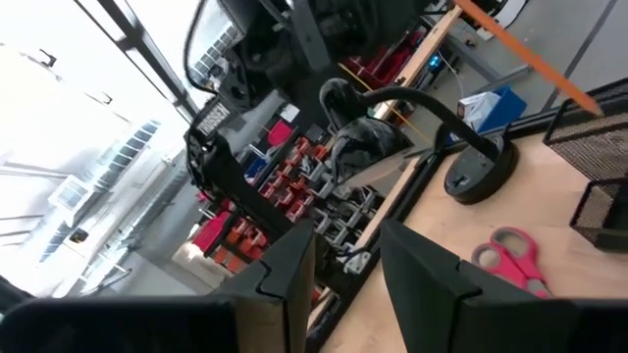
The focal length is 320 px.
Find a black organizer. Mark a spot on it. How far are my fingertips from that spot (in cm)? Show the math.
Where the fingertips would meet: pixel (346, 232), depth ≈ 10.9 cm
Black organizer: pixel (601, 216), depth ≈ 29.0 cm
Forward = object depth - fingertip depth = 29.0 - 10.9 = 18.1 cm
Right of the fingertips ≈ 25.3 cm
Down from the fingertips ≈ 1.6 cm
Straight-line distance = √(forward² + right² + down²) = √(18.1² + 25.3² + 1.6²) = 31.1 cm
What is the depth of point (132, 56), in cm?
206.0
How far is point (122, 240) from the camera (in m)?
4.126
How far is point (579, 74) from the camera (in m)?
1.963
